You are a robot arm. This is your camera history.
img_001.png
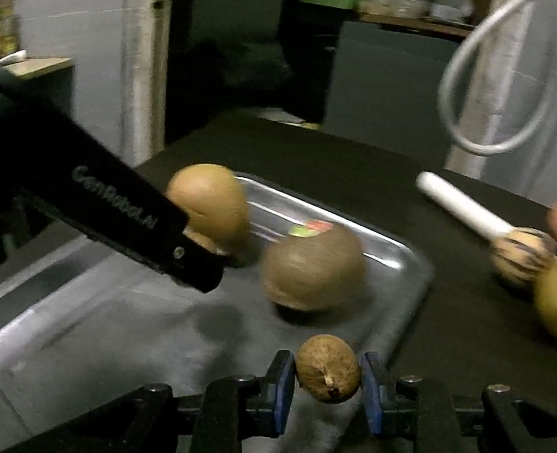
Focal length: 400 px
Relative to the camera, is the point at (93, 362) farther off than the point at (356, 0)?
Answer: No.
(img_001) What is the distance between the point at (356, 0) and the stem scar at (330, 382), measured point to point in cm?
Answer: 192.9 centimeters.
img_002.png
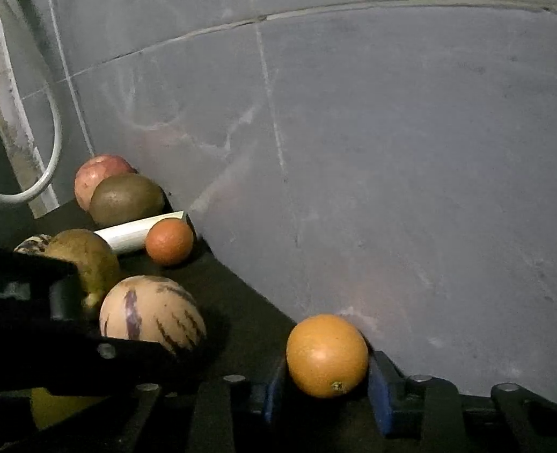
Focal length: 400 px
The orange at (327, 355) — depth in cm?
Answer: 13.6 centimeters.
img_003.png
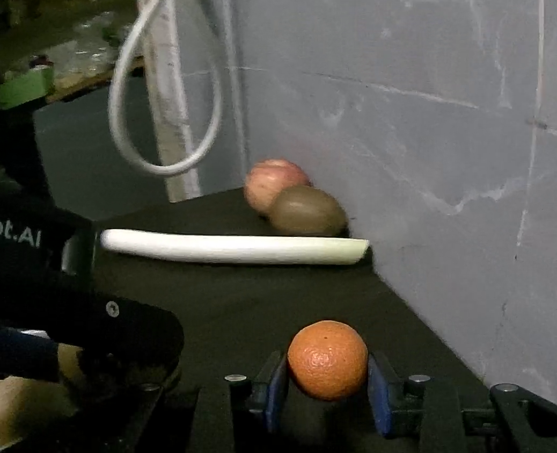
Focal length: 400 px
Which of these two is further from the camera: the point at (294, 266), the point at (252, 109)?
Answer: The point at (252, 109).
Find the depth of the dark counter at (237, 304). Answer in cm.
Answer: 28.7 centimeters.
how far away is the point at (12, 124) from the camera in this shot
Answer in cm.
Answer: 156.4 centimeters.
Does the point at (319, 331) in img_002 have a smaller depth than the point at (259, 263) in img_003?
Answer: Yes.
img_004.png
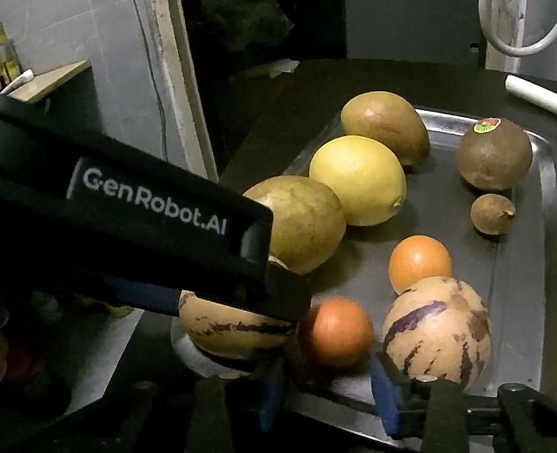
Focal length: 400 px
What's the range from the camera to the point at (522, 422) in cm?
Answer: 6.3 centimeters.
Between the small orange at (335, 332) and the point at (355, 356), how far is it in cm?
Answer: 1.4 centimeters.
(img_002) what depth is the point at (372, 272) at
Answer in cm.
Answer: 13.5 centimeters.
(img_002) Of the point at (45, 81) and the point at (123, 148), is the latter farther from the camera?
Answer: No.
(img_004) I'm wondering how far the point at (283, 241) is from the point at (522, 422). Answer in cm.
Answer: 14.6 centimeters.
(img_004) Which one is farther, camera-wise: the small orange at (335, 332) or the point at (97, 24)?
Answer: The point at (97, 24).
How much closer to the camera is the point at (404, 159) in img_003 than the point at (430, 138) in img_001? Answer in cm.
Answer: 81.0 centimeters.
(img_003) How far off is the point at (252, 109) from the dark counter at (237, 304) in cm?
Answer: 38.5 centimeters.
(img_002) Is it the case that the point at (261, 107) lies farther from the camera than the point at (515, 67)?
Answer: Yes.
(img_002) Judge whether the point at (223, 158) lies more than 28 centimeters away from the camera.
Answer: No.
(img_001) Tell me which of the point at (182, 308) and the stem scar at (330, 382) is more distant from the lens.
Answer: The point at (182, 308).
